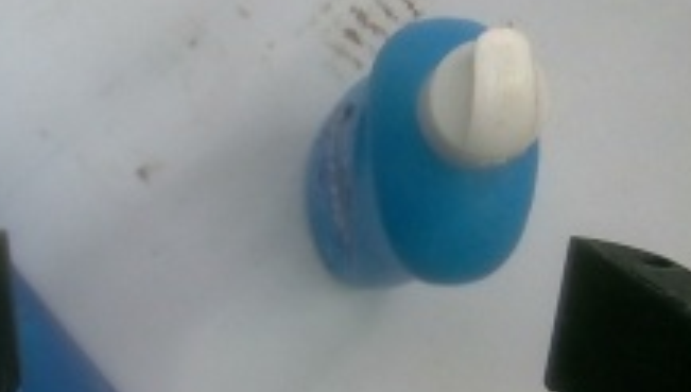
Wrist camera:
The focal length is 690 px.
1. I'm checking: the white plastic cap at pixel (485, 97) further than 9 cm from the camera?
Yes
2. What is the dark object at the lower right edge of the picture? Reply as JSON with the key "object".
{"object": "gripper finger"}
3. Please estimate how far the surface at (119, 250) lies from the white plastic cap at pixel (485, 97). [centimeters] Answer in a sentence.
The straight-line distance between the surface at (119, 250) and the white plastic cap at pixel (485, 97) is 22.9 cm.
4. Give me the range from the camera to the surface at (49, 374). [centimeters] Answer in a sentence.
The camera sees the surface at (49, 374) at a depth of 25.5 cm.
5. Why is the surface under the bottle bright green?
It isn't green; it's whitish grey.
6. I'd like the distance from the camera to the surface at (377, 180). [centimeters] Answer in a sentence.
The surface at (377, 180) appears at a camera distance of 22.0 cm.
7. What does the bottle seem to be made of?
Plastic
